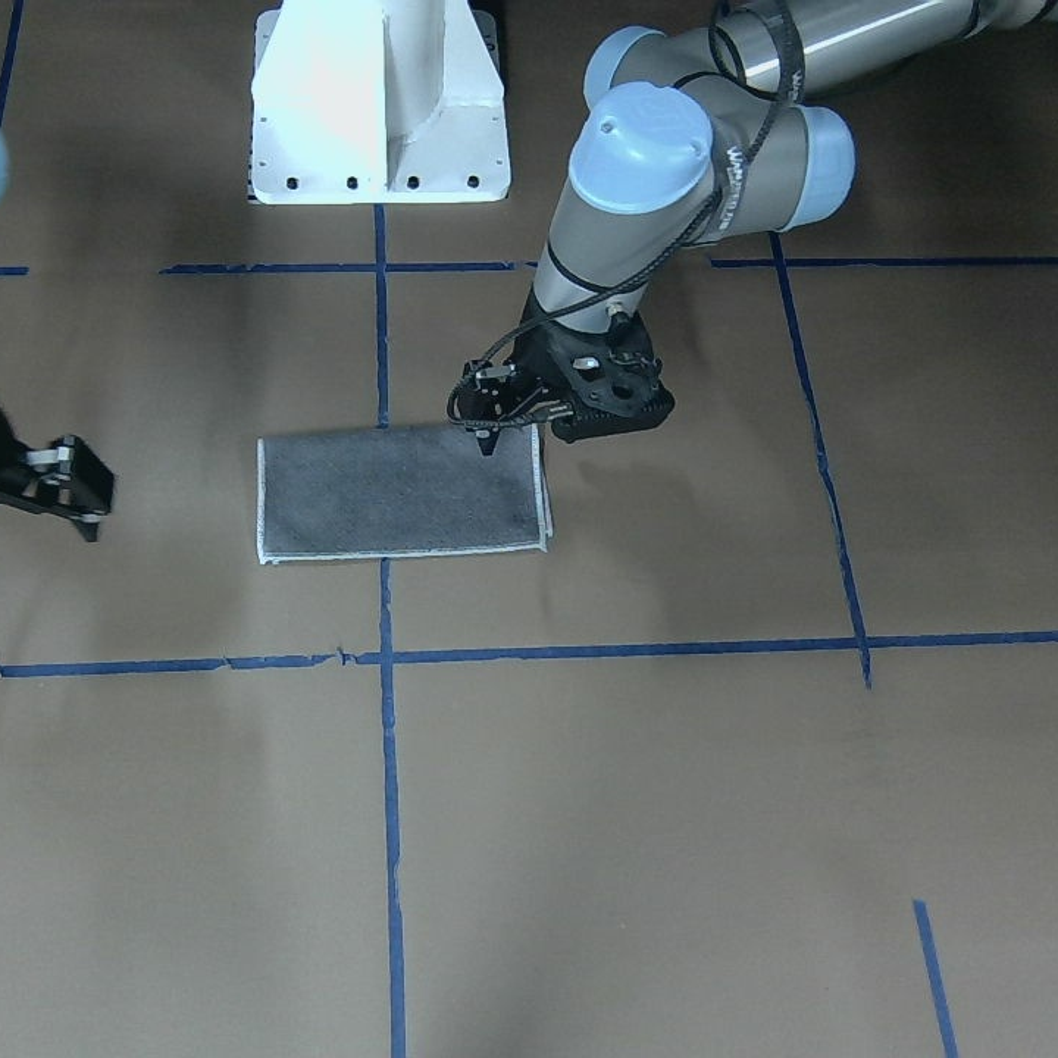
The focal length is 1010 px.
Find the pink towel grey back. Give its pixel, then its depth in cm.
(438, 490), 89.0 cm
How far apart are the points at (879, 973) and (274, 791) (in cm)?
47.1
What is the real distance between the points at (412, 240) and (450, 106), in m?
0.169
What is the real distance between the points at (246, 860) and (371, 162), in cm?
66.4
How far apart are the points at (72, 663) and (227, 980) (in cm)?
27.6
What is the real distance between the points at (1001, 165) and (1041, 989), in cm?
81.7
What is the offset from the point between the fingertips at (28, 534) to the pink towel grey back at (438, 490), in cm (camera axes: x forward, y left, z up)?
18.6, -28.1, 3.9
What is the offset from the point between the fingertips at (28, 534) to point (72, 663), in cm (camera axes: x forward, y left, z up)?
11.4, 1.3, -10.4
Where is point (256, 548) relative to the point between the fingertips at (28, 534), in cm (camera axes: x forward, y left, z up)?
16.3, -12.6, -1.2
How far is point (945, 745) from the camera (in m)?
0.821
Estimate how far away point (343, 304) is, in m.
0.973
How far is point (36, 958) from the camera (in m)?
0.729
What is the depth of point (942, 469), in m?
0.928
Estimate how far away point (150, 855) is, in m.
0.766
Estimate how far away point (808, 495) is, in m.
0.915
